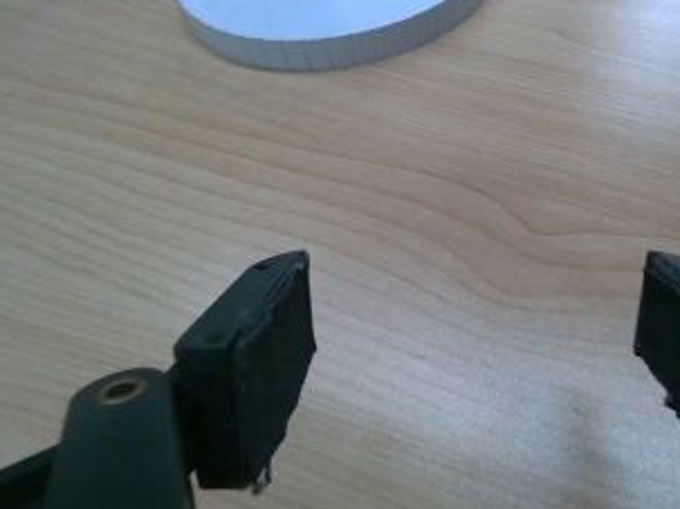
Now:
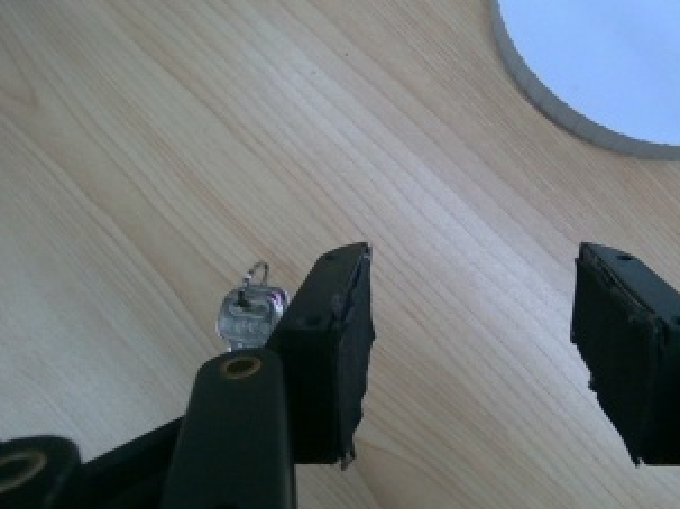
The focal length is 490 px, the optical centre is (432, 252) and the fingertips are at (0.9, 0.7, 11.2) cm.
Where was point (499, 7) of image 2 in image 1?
[185, 9]
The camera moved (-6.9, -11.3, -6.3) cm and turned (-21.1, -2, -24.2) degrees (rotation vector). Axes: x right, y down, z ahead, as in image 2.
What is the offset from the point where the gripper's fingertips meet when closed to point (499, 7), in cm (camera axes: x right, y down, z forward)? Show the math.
Match in image 1: (185, 9)
Lens distortion: small
Without the rotation = (185, 9) rotated by (21.1, 2, 24.2) degrees = (328, -393)
Disparity in y = -393 - 7 = -400 px
Pixels from centre = -393 - 252 = -645 px
Depth = (focal length · move down - pixels from centre · move ahead) / disparity = (490 · (-11.3) - (-645) · (-6.3)) / (-400) = (-5537 - 4063.5) / (-400) = -9600.5 / (-400) = 24.0 cm
Right of the camera = (x - centre x) · depth / focal length = (499 - 432) · 24.0 / 490 = 3.3 cm
Down from the camera = (y - centre y) · depth / focal length = (7 - 252) · 24.0 / 490 = -12.0 cm
Offset = (right, down, depth) - fingertips = (3.3, -12.0, 24.0) - (0.9, 0.7, 11.2) = (2.4, -12.7, 12.8) cm
If I closed now, would that point be between the fingertips? no
